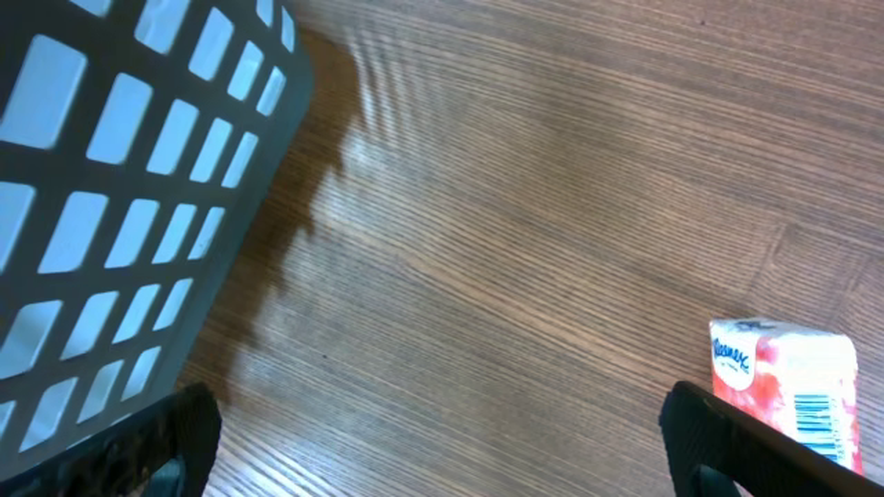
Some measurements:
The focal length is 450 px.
What is the remaining forward travel for the fingers to reach the small red-and-pink packet in centimeters? Use a full sentence. Depth-wise, along the approach, the small red-and-pink packet lies in front of the fingers by 5.7 centimeters.
